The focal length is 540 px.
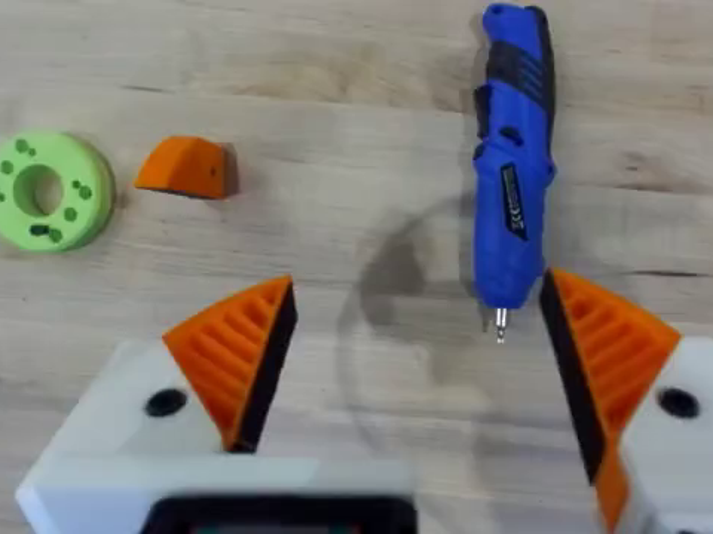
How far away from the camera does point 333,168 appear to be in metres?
0.41

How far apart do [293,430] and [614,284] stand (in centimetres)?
26.3

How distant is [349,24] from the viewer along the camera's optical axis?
0.40m

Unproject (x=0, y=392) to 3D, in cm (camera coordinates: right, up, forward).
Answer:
(-27.5, -9.7, 45.0)

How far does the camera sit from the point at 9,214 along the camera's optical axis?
419mm

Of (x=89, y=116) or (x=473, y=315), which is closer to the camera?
(x=473, y=315)

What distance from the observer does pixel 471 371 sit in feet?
1.30

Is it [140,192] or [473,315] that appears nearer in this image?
[473,315]

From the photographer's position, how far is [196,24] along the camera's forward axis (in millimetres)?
414

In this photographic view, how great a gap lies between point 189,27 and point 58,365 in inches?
10.90

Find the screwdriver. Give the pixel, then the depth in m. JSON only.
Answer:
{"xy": [510, 163], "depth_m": 0.346}

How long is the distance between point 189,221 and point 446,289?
20.0 centimetres

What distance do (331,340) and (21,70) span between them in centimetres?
31.2

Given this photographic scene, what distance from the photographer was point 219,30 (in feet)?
1.35

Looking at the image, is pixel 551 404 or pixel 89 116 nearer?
pixel 551 404

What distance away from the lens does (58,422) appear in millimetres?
446

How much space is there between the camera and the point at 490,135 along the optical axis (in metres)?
0.35

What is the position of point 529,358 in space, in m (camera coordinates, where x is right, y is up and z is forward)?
(0.128, -0.067, 0.392)
